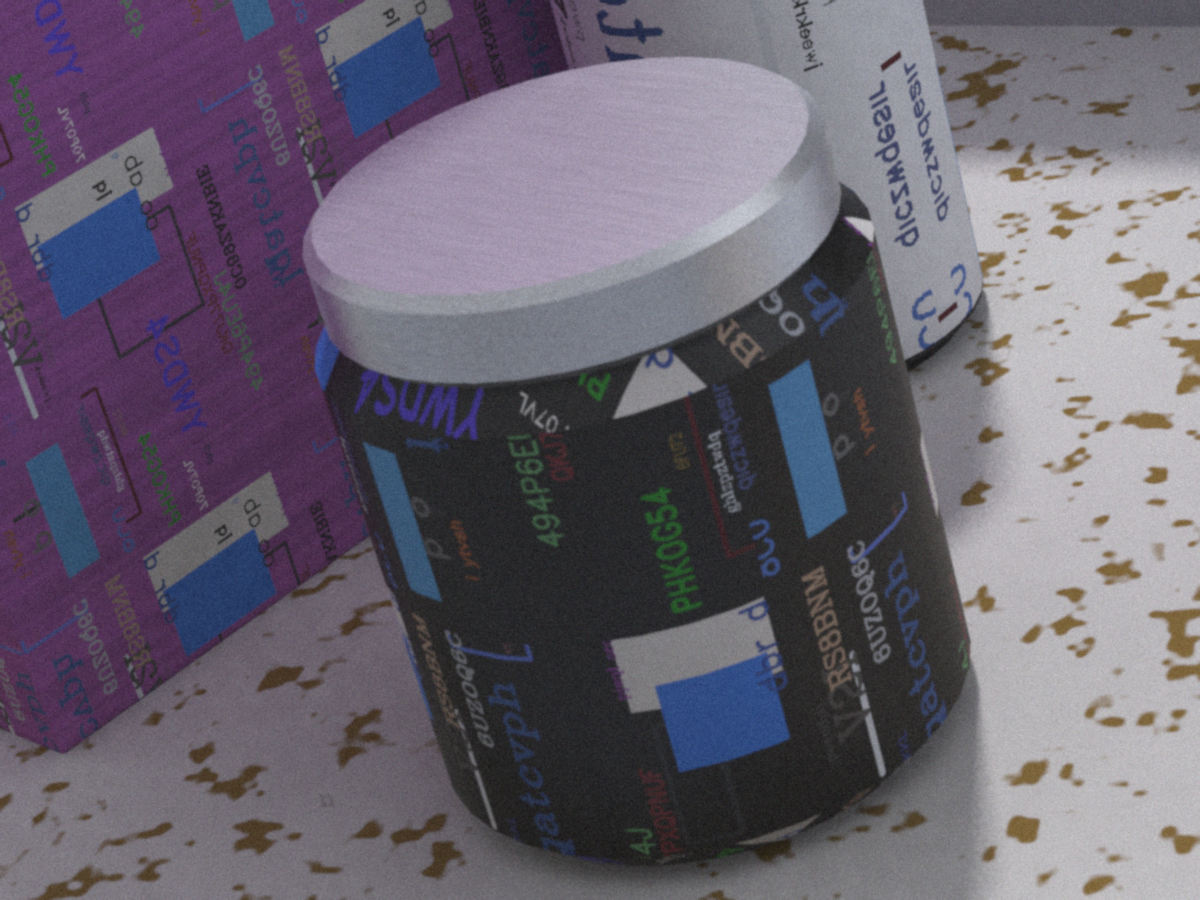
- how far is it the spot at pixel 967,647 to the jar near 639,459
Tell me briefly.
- Around 83 millimetres, point to point.
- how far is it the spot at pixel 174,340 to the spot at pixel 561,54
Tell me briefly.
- Around 101 millimetres, point to point.
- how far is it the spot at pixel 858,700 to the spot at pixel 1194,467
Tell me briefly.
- Around 103 millimetres, point to point.
